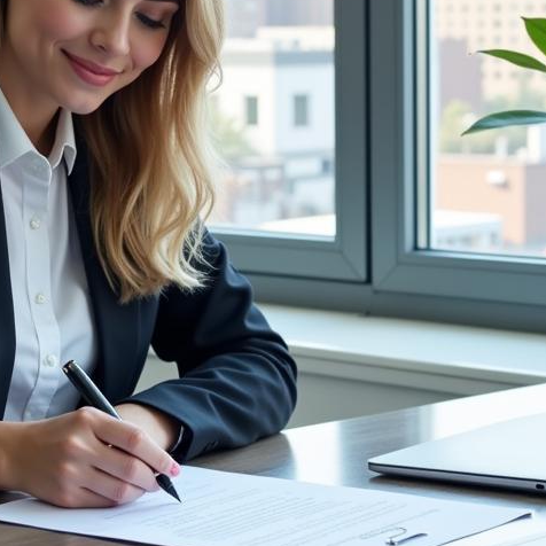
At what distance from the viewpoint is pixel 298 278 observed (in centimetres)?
293

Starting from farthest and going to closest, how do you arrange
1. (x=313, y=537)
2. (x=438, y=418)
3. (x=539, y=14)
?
(x=539, y=14) → (x=438, y=418) → (x=313, y=537)

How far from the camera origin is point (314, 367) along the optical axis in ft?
8.35

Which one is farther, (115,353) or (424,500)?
(115,353)

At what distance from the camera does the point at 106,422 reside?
1412 millimetres

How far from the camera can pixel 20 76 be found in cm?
191

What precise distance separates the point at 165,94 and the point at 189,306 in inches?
10.0

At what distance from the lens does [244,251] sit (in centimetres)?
302

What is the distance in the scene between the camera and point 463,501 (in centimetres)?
143

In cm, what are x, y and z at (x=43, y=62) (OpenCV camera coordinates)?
(-25, -23, 186)

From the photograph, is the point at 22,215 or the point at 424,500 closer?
the point at 424,500

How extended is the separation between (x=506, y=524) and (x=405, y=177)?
1.44 m

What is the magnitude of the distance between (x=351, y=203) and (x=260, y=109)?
0.28m

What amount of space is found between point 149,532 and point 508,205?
146 centimetres

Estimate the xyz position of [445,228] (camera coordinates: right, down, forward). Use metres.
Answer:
(0.27, -0.07, 2.75)

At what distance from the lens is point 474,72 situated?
2677 millimetres

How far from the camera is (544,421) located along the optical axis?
1.71 m

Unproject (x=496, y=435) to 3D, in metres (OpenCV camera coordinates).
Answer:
(0.21, 0.15, 1.65)

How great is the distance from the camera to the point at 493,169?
2.66 m

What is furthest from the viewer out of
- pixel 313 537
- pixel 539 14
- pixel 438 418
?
pixel 539 14

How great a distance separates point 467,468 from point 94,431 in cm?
33

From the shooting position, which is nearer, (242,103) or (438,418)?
(438,418)

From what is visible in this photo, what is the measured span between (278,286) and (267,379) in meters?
1.16
